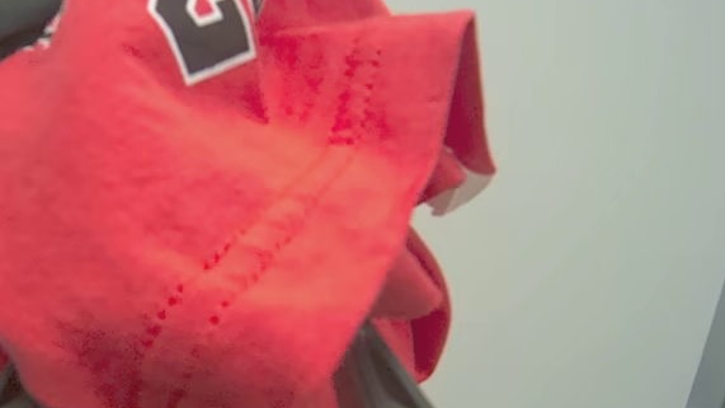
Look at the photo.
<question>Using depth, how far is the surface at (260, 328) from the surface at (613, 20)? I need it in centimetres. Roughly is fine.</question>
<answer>Approx. 75 centimetres</answer>
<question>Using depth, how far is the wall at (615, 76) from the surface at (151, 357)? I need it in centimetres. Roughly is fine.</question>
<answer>Approx. 75 centimetres</answer>
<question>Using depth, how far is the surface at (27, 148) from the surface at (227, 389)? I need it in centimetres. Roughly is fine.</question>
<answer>Approx. 5 centimetres</answer>
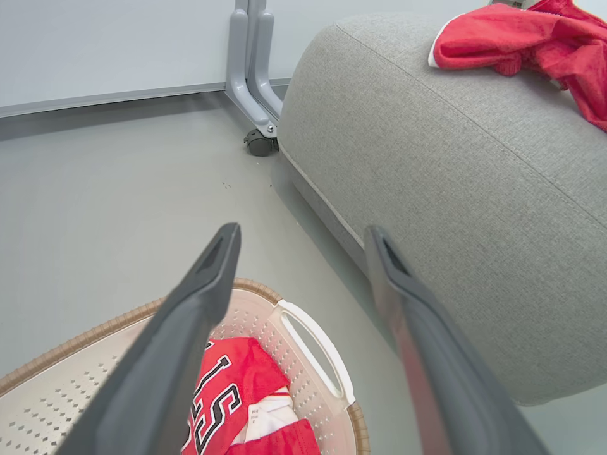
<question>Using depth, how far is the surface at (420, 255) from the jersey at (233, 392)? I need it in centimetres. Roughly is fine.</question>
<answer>Approx. 25 centimetres</answer>
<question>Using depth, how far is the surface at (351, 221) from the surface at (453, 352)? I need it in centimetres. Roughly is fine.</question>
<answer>Approx. 39 centimetres</answer>
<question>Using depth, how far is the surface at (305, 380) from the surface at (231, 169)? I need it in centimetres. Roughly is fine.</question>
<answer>Approx. 45 centimetres</answer>
